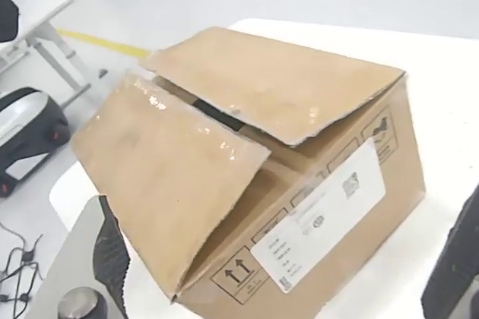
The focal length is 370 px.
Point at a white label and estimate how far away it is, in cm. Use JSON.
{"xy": [341, 201], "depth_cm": 29.2}
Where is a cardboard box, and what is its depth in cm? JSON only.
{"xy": [297, 131], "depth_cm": 26.9}
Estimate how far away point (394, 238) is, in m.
0.370
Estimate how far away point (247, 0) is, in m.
2.502
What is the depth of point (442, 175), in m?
0.393
